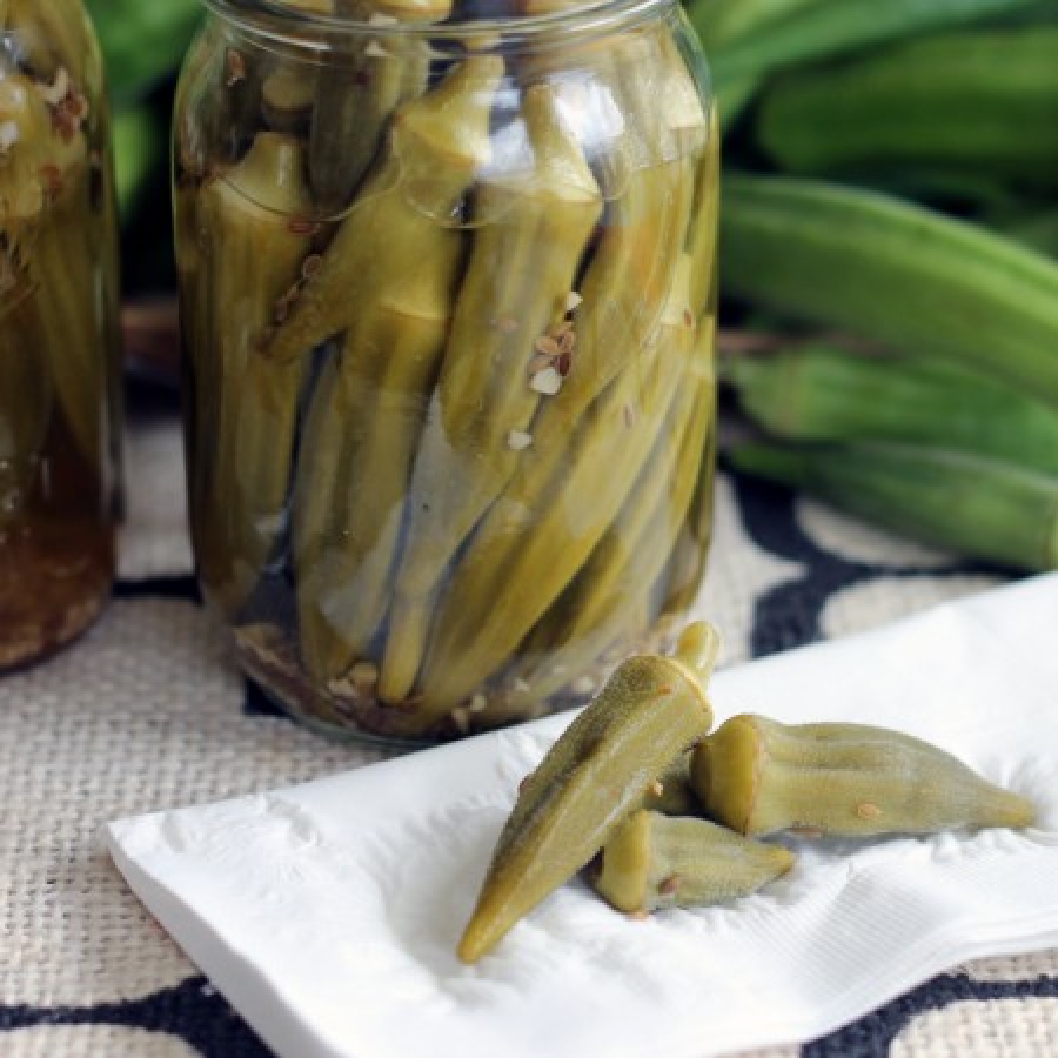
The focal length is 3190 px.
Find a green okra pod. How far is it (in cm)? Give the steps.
Position in the image: (842, 781)
Opposite edges: (692, 765), (1033, 807)
Size in the image = sqrt((1033 - 692)^2 + (807 - 765)^2) = 344 px
Physical size ≈ 4.8 cm
Depth = focal length * physical size / size in the image = 3190 * 4.8 / 344 = 44.5 cm
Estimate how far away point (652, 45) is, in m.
0.45
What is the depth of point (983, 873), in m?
0.44
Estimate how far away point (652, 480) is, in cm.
46.9
